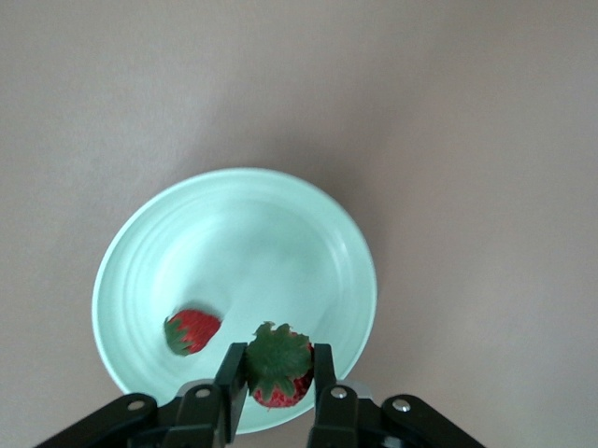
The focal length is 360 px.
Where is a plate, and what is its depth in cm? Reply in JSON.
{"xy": [252, 246], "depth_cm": 27.0}
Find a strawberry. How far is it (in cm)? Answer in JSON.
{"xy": [190, 329], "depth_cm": 24.3}
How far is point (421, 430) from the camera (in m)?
0.10
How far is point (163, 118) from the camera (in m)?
0.25
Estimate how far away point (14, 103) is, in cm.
22.5
